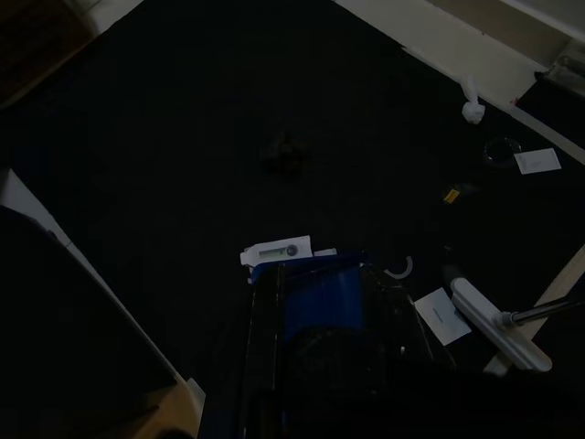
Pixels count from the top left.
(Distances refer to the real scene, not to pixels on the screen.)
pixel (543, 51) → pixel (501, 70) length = 0.086 m
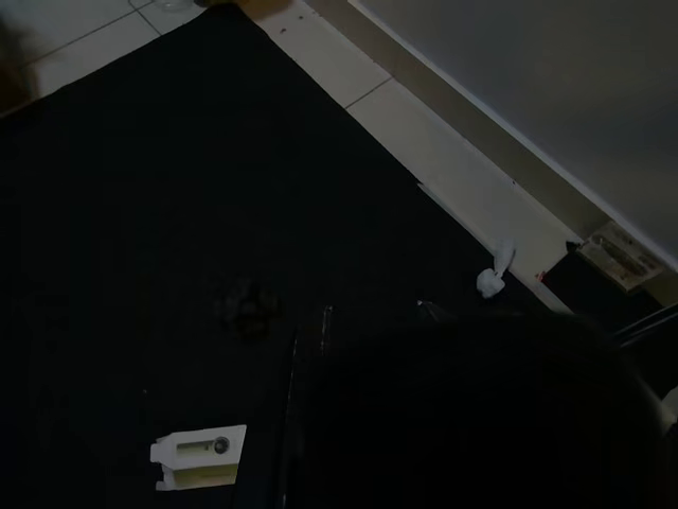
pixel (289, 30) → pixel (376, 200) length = 0.489 m
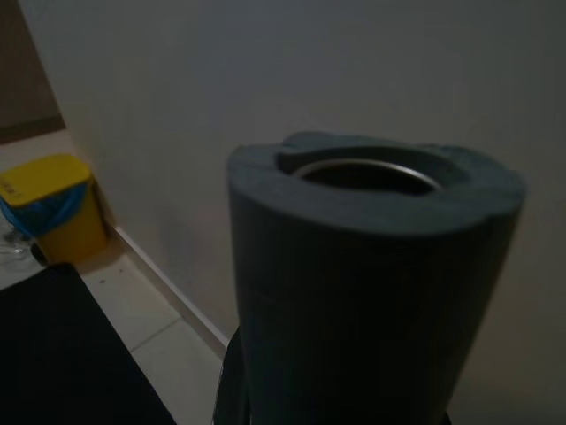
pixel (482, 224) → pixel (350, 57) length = 0.216 m
